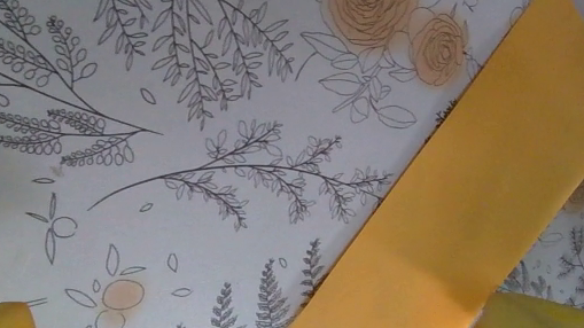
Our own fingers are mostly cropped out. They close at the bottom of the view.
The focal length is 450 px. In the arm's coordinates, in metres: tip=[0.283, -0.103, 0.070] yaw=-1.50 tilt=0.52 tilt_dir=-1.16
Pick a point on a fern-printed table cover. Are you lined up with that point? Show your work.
Fern-printed table cover: pixel (156, 90)
Where the gripper would land: (171, 223)
Gap right in the image ~ -0.001 m
Gap up in the image ~ 0.042 m
Image right, in the arm's axes = (cos(yaw), sin(yaw)) = (cos(-1.50), sin(-1.50)) = (0.071, -0.997)
Image up, in the arm's axes = (-sin(yaw), cos(yaw)) = (0.997, 0.071)
Move = gap right * image right + gap up * image up = -0.001 * (0.071, -0.997) + 0.042 * (0.997, 0.071) = (0.042, 0.004) m
Goal = tip + move = (0.283, -0.103) + (0.042, 0.004) = (0.325, -0.099) m
Length of the move = sqrt(0.042**2 + 0.004**2) = 0.042 m
Lined up (within 0.02 m)? 0.042 >= 0.02, so no
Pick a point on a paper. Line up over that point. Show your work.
Paper: pixel (467, 208)
Where the gripper would land: (171, 223)
Gap right in the image ~ 0.137 m
Gap up in the image ~ -0.022 m (measured in the arm's xy plane; from this camera angle, the point appears above the landing spot)
Image right, in the arm's axes = (cos(yaw), sin(yaw)) = (cos(-1.50), sin(-1.50)) = (0.071, -0.997)
Image up, in the arm's axes = (-sin(yaw), cos(yaw)) = (0.997, 0.071)
Move = gap right * image right + gap up * image up = 0.137 * (0.071, -0.997) + (-0.022) * (0.997, 0.071) = (-0.012, -0.138) m
Goal = tip + move = (0.283, -0.103) + (-0.012, -0.138) = (0.271, -0.241) m
Length of the move = sqrt((-0.012)**2 + (-0.138)**2) = 0.139 m
Lined up already (within 0.02 m)? 0.139 >= 0.02, so no
